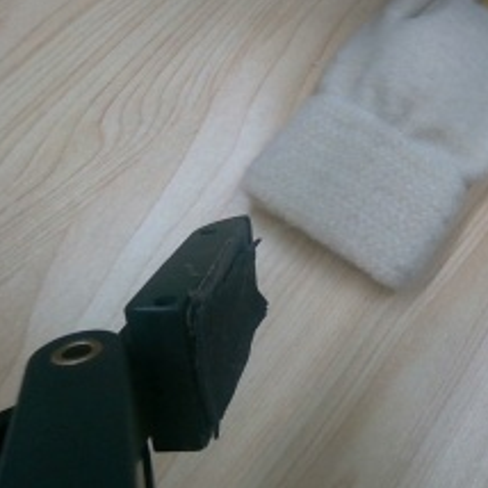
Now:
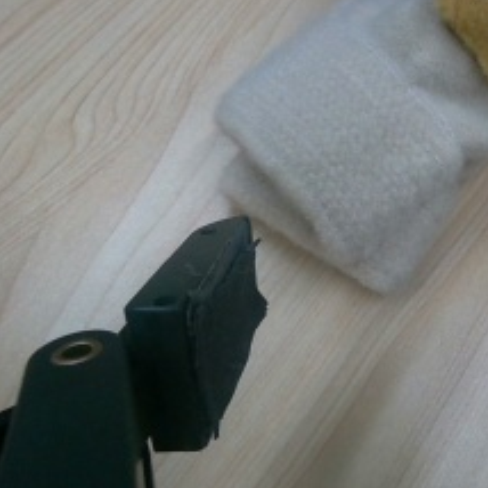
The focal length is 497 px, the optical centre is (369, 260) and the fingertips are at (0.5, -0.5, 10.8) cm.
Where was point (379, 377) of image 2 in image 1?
[390, 367]
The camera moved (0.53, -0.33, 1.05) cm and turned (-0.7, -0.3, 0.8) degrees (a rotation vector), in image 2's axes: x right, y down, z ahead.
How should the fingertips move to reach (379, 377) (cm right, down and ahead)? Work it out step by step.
Same point in image 1: (390, 367)
Lens distortion: small
Corrected for the turn = (390, 367) rotated by (0.7, 0.3, -0.8) degrees = (394, 360)
Parallax in y = 360 - 377 = -17 px
Pixels from centre = 360 - 260 = 100 px
Depth = (focal length · move down - pixels from centre · move ahead) / parallax = (497 · (-0.33) - 100 · 1.05) / (-17) = (-164.01 - 105) / (-17) = -269.01 / (-17) = 15.8 cm
Right of the camera = (x - centre x) · depth / focal length = (379 - 369) · 15.8 / 497 = 0.3 cm
Down from the camera = (y - centre y) · depth / focal length = (377 - 260) · 15.8 / 497 = 3.7 cm
From the fingertips = (right, down, depth) - fingertips = (0.3, 3.7, 15.8) - (0.5, -0.5, 10.8) = (-0.2, 4.2, 5.0) cm
Between the fingers? no
